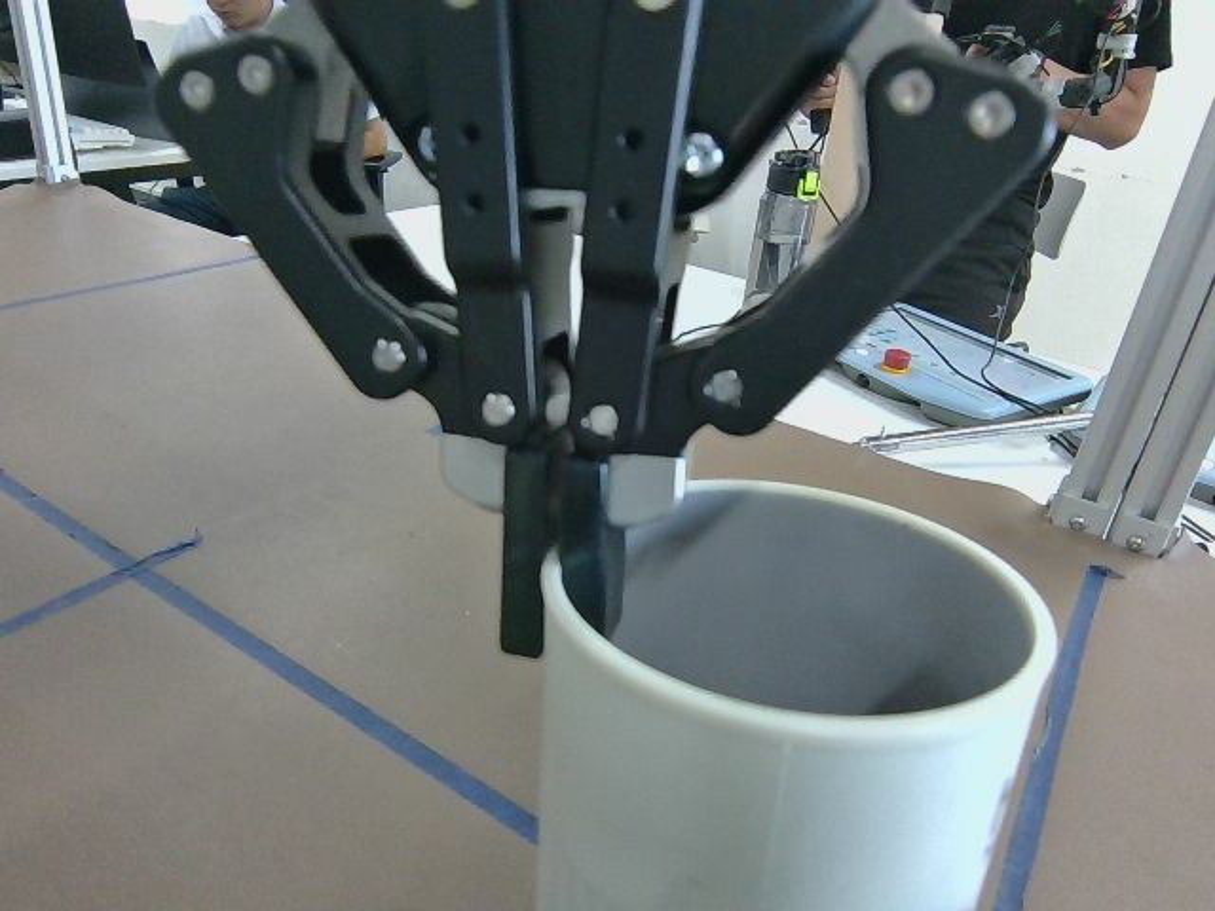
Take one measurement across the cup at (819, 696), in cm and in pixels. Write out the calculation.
Actual size ≈ 6.7 cm
Endpoints: (545, 696), (1039, 696)
Size in the image = 1039 - 545 = 494 px
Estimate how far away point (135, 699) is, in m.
0.357
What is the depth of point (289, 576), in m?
0.440
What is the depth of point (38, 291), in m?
0.764
